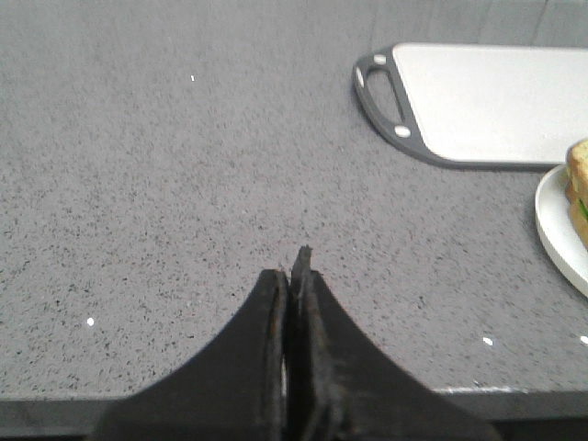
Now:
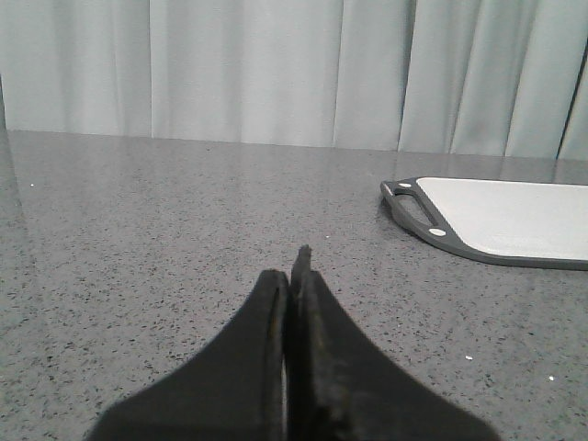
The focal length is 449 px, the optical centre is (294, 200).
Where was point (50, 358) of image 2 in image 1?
[57, 303]
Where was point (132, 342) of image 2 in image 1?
[125, 281]
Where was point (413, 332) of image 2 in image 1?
[366, 255]
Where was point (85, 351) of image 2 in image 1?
[87, 293]
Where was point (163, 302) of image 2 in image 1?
[146, 234]
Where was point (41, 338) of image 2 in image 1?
[46, 281]
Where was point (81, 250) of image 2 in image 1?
[60, 172]
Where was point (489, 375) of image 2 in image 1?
[422, 296]
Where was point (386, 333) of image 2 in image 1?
[342, 258]
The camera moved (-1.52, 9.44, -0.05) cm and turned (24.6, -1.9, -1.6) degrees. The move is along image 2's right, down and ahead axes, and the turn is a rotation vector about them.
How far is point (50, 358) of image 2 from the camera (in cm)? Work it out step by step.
In image 1: (57, 303)
Lens distortion: small
With the camera's turn undone = (57, 303) rotated by (-24.6, 1.9, 1.6) degrees = (20, 531)
Parallax in y = 531 − 358 = 173 px
Pixels from centre = 531 − 200 = 331 px
Depth = (focal length × move down − pixels from centre × move ahead) / parallax = (449 × 9.44 − 331 × (-0.05)) / 173 = (4238.56 − (-16.55)) / 173 = 4255.11 / 173 = 24.6 cm
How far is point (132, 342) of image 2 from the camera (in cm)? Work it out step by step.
In image 1: (125, 281)
Lens distortion: small
With the camera's turn undone = (125, 281) rotated by (-24.6, 1.9, 1.6) degrees = (106, 503)
Parallax in y = 503 − 342 = 161 px
Pixels from centre = 503 − 200 = 303 px
Depth = (focal length × move down − pixels from centre × move ahead) / parallax = (449 × 9.44 − 303 × (-0.05)) / 161 = (4238.56 − (-15.15)) / 161 = 4253.71 / 161 = 26.4 cm
